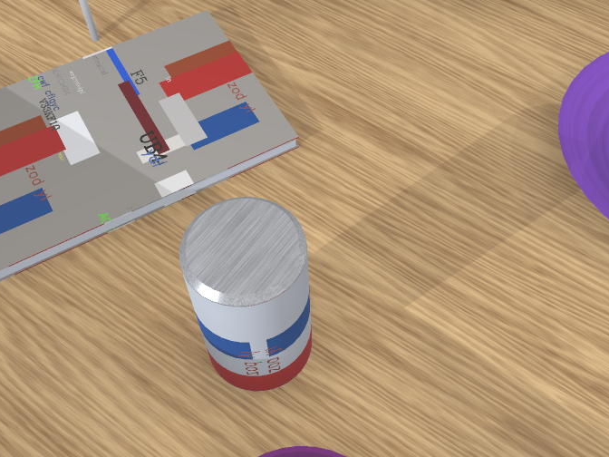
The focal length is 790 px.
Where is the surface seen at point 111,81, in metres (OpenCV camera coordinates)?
(-0.150, -0.115, 0.619)

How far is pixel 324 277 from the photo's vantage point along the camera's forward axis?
0.53 m

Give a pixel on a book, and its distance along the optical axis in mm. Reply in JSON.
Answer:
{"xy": [106, 141], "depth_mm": 586}

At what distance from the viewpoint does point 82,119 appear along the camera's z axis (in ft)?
1.96

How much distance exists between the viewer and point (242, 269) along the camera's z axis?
0.40 m

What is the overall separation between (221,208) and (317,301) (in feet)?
0.43

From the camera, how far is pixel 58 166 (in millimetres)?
575

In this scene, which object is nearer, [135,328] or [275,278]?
[275,278]

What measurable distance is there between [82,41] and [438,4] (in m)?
0.30

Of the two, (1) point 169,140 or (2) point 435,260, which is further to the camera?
(1) point 169,140

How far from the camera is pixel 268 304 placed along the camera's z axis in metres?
0.39

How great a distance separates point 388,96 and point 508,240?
0.16 meters

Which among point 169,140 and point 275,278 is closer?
point 275,278

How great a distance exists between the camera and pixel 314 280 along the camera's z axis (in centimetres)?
53.1

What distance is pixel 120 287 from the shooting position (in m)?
0.53

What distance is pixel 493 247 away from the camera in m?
0.54

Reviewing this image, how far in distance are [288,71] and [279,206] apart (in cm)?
24.7

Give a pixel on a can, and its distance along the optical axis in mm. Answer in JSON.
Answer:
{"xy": [250, 290], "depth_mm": 389}

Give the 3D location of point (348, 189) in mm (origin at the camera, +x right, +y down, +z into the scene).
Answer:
(32, -28, 571)
